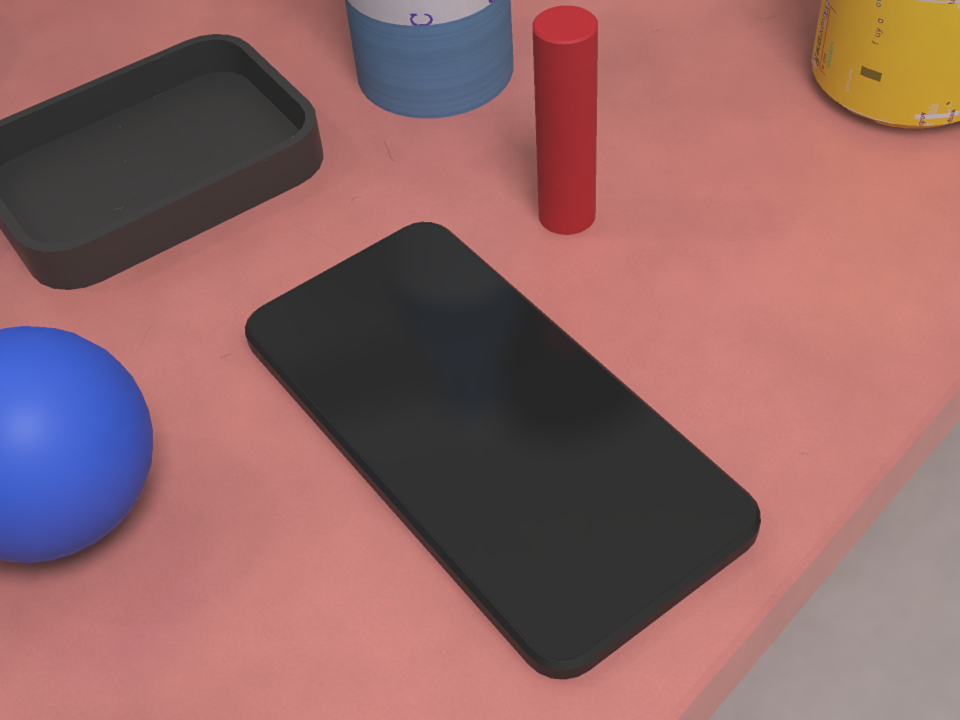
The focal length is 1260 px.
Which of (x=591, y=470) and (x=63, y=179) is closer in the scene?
(x=591, y=470)

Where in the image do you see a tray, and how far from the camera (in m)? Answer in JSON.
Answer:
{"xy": [150, 157], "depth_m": 0.452}

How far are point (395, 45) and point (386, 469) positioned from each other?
0.168m

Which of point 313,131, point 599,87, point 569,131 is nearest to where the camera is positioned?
point 569,131

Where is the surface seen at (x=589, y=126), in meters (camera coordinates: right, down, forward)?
(0.034, -0.072, 0.386)

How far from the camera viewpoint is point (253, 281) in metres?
0.412

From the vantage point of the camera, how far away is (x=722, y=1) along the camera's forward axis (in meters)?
0.500

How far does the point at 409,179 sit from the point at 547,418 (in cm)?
12.4

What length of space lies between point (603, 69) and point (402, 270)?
132mm

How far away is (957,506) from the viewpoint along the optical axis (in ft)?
3.956

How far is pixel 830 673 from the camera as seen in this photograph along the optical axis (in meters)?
1.101

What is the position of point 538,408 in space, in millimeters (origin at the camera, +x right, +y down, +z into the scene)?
(17, 14, 359)

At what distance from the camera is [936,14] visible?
1.314 feet

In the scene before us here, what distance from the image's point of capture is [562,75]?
368mm

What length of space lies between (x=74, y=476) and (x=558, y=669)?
0.128 m

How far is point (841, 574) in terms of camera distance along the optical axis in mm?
1165

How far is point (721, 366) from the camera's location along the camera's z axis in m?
0.376

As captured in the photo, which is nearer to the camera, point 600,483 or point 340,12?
point 600,483
